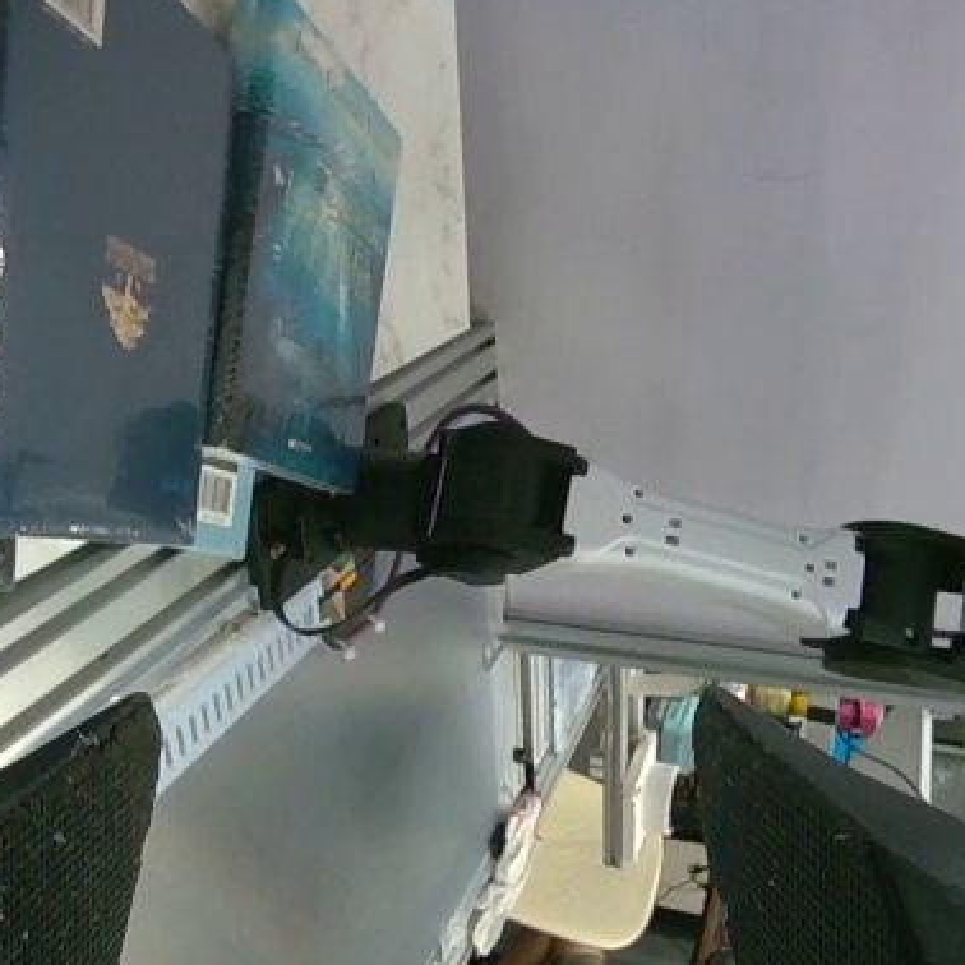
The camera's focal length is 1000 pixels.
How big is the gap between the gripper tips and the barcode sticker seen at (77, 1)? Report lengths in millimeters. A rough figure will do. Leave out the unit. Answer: 298
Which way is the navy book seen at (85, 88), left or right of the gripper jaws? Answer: left
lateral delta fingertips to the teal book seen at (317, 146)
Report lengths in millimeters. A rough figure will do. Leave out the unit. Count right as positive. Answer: -54
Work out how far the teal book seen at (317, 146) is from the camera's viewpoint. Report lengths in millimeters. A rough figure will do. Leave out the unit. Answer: 495
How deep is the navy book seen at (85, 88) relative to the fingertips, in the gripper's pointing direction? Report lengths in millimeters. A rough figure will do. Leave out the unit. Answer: 263
